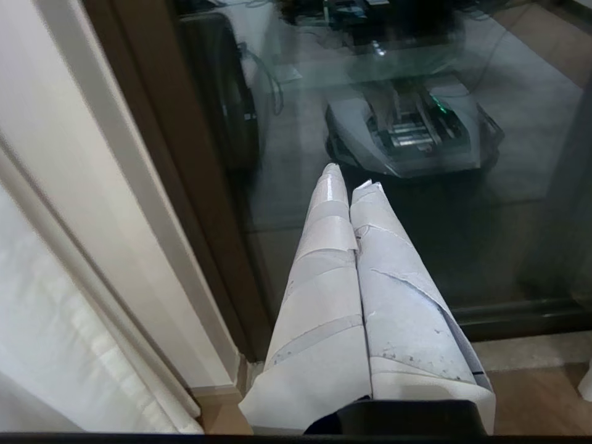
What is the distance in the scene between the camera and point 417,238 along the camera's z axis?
83.5 centimetres

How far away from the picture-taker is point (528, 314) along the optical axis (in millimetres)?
984

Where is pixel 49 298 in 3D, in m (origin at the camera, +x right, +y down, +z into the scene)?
(-0.338, 0.106, 0.563)

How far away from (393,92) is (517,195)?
1.134 feet

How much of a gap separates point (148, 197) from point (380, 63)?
410 millimetres

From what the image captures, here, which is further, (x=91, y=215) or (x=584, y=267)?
(x=584, y=267)

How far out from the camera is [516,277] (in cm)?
92.8

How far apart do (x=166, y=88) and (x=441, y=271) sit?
2.237 feet

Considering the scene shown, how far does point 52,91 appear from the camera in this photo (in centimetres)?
48.6

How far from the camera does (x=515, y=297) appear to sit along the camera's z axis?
3.238 ft

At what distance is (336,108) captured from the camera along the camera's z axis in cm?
63.9

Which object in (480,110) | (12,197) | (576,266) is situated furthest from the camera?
(576,266)

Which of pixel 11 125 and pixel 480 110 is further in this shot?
pixel 480 110

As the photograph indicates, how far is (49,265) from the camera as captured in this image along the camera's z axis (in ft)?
1.793

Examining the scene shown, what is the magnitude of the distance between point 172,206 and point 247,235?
157 millimetres

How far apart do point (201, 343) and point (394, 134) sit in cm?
57.4

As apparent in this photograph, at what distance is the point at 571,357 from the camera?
935mm

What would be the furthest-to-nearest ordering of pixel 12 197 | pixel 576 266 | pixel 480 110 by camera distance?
pixel 576 266, pixel 480 110, pixel 12 197

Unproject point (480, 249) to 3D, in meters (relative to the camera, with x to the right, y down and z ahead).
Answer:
(0.404, 0.060, 0.859)

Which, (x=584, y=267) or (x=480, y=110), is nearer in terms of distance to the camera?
(x=480, y=110)

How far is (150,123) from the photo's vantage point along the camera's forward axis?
0.610 meters

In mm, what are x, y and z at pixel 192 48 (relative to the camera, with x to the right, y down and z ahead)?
(-142, -239, 562)

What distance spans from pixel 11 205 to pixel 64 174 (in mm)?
85
